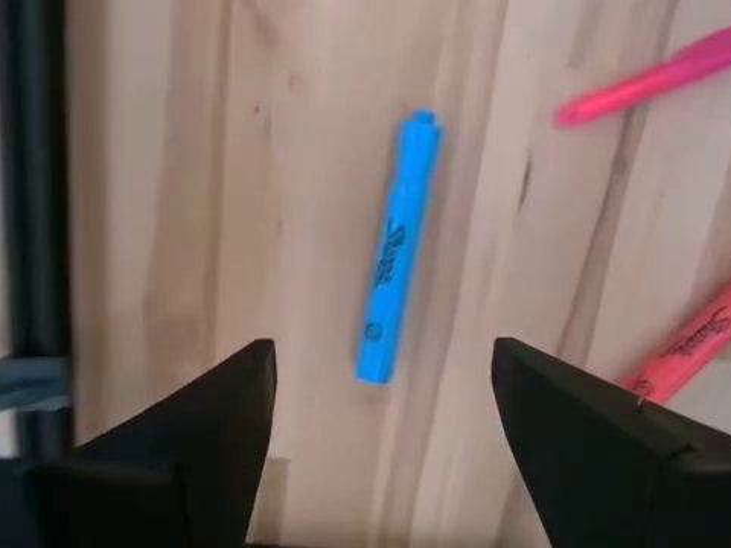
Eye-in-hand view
Would sliding the blue marker seen at (x=389, y=289) a little rightward in the image bring it nearer to the red marker seen at (x=721, y=318)? Answer: Yes
If I drag the blue marker seen at (x=389, y=289) straight toward the pink marker seen at (x=669, y=72), which way does it move in the image, left or right? Answer: Right
Would you disagree or agree that, from the camera's view, the red marker seen at (x=721, y=318) is not on the gripper's left? Answer: Agree
If the camera had to face the pink marker seen at (x=669, y=72) squarely, which way would it rotate, left or right? Answer: Right
